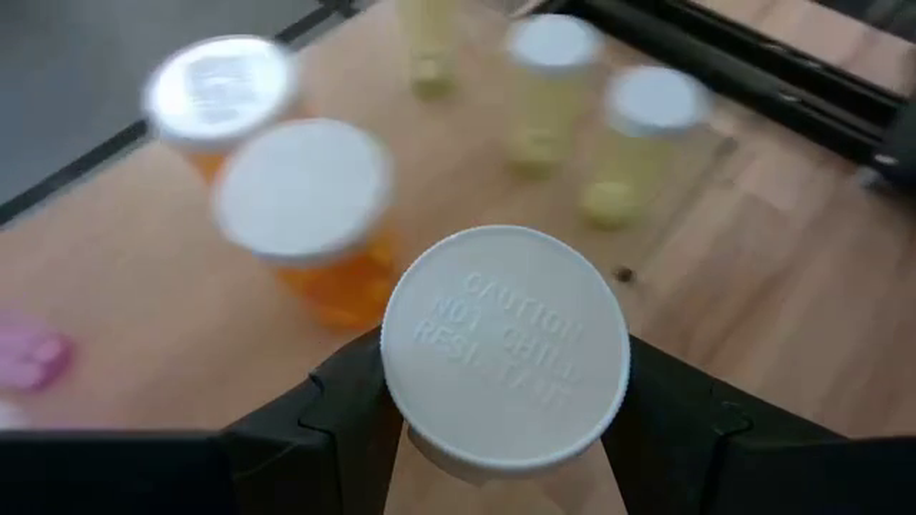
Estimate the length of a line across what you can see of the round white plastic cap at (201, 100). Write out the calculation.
True span ≈ 4.5 cm
Opposite edges: (152, 125), (289, 57)
Span in pixels = √((289 - 152)² + (125 - 57)²) = 153 px
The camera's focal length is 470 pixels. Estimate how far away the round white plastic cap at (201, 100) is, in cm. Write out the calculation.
Depth = focal length · true span / span in pixels = 470 · 4.5 / 153 = 13.8 cm
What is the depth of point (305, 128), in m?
0.128
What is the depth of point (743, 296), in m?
0.332
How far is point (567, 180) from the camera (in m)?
0.201
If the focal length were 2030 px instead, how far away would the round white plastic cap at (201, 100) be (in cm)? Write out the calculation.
Depth = focal length · true span / span in pixels = 2030 · 4.5 / 153 = 59.7 cm
